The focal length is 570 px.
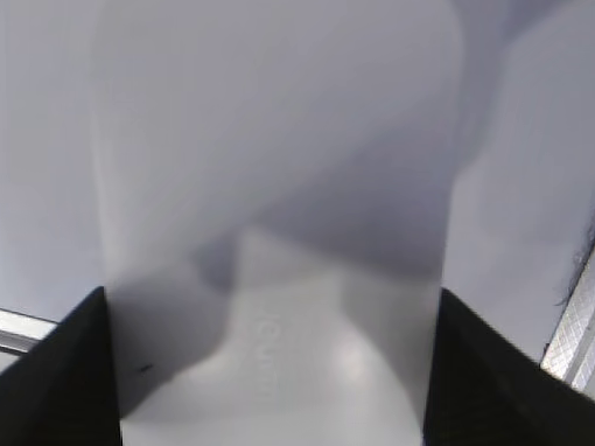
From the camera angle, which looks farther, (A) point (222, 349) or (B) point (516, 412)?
(A) point (222, 349)

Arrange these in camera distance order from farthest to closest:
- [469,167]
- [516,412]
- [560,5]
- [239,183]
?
[469,167] > [560,5] > [239,183] > [516,412]

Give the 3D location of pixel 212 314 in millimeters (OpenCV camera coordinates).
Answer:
(-15, 17, 105)

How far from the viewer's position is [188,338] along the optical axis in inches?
4.20

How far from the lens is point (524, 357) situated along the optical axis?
9.1 cm

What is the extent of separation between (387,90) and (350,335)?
0.046m

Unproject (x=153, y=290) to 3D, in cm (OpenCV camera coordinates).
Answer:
(-2.6, 1.2, 10.3)

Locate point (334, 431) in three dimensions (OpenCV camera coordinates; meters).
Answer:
(0.007, 0.042, 0.119)

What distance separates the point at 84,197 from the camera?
21.6 cm

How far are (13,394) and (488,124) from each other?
164mm

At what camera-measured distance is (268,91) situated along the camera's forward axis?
3.64 inches

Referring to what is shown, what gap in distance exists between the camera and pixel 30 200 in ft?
0.716

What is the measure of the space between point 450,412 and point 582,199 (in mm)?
131

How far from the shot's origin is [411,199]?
0.100m

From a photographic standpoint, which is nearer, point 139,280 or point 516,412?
point 516,412

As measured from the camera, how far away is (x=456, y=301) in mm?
108

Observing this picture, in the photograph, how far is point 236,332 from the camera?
10.7 centimetres

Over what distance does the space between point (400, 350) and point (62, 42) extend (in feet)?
0.516

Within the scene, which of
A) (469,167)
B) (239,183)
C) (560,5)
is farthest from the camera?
(469,167)

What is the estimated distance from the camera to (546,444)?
0.226 feet

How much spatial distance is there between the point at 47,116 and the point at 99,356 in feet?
0.447

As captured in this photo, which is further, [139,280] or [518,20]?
[518,20]

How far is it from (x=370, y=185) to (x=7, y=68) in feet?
0.529
